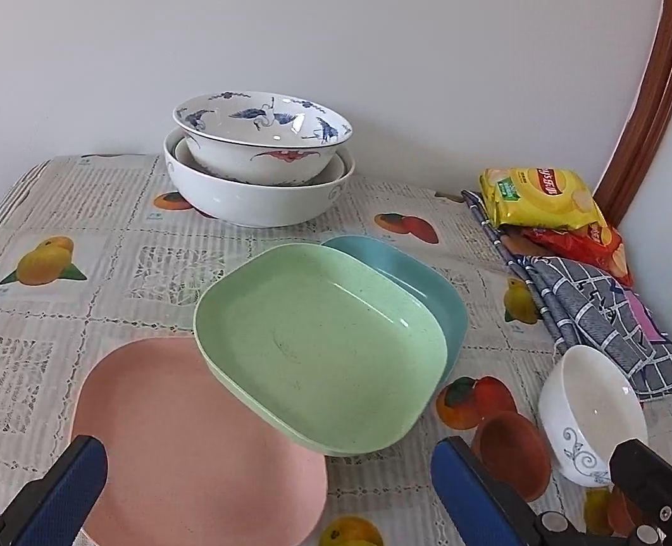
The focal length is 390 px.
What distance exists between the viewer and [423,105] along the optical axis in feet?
1.679

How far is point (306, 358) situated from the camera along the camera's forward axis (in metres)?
0.241

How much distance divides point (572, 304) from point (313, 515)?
0.345 metres

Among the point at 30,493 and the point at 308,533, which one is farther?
the point at 308,533

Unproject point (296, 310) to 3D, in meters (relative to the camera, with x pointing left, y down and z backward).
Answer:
(0.027, 0.026, -0.264)

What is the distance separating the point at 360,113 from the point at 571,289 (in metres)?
0.342

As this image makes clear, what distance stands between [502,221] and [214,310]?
421 millimetres

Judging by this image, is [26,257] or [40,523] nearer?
[40,523]

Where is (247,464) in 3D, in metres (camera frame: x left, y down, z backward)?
(0.049, 0.111, -0.203)

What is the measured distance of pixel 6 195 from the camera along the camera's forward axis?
0.340m

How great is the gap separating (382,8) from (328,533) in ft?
1.789

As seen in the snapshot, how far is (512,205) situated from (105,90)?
0.548 m

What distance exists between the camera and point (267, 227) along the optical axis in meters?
0.370

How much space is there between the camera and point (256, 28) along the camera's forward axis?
40.4 centimetres

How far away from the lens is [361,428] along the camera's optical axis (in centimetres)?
20.0

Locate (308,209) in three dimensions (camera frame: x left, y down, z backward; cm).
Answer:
(2.4, -5.9, -35.7)

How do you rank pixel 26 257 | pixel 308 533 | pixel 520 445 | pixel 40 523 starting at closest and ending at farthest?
pixel 40 523, pixel 308 533, pixel 520 445, pixel 26 257

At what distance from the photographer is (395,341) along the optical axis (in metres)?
0.262

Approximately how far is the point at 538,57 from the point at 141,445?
691mm

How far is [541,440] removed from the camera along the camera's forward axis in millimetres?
245

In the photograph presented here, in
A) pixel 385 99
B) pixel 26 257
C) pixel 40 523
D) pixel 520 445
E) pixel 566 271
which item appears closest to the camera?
pixel 40 523

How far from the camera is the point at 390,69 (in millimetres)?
471

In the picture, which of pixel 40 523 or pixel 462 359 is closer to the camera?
pixel 40 523
